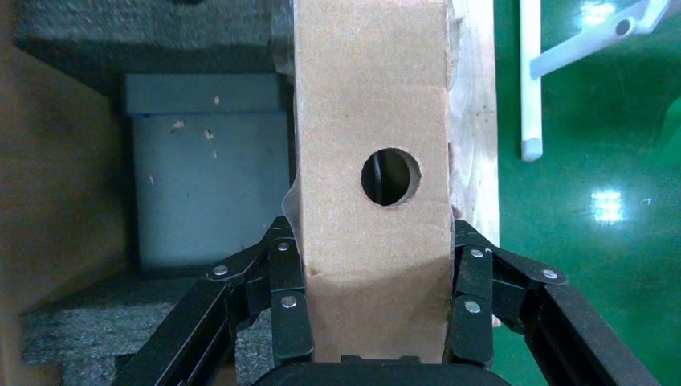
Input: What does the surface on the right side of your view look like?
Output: A shiny green surface
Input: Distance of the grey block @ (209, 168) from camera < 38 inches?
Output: Yes
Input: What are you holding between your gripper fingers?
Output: You are holding a brown cardboard piece, like a narrow box, with a round hole in it.
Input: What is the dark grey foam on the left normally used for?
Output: It is normally used to cushion and protect items during packing or shipping.
